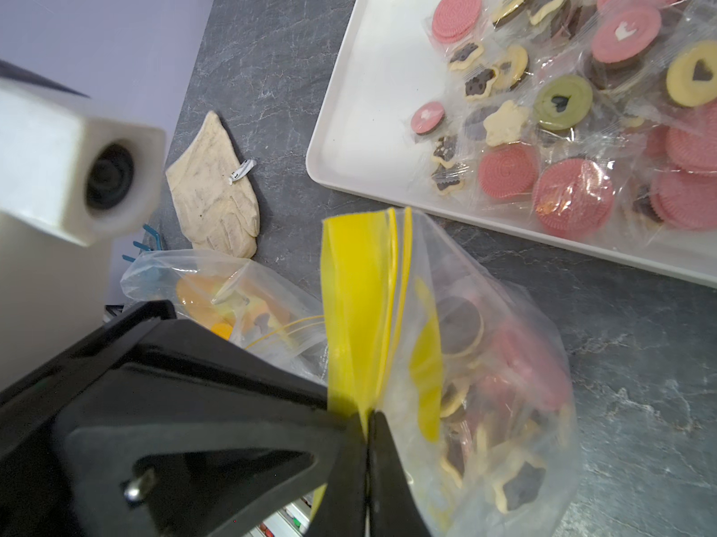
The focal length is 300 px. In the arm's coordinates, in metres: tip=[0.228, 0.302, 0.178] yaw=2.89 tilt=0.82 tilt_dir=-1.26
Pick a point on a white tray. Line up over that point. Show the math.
White tray: at (390, 73)
Where the gripper would land: (469, 370)
Gap right in the image ≈ -0.059 m
Gap up in the image ≈ 0.268 m
Image right, in the arm's axes = (cos(yaw), sin(yaw)) = (cos(2.89), sin(2.89)) = (-0.969, 0.249)
Image up, in the arm's axes = (-sin(yaw), cos(yaw)) = (-0.249, -0.969)
Move = gap right · image right + gap up · image up = -0.059 · (-0.969, 0.249) + 0.268 · (-0.249, -0.969) = (-0.010, -0.274) m
Goal = tip + move = (0.228, 0.302) + (-0.010, -0.274) = (0.218, 0.028) m
Distance to move = √((-0.010)² + (-0.274)²) = 0.274 m
Lined up before the move (within 0.02 m)? 0.274 ≥ 0.02, so no
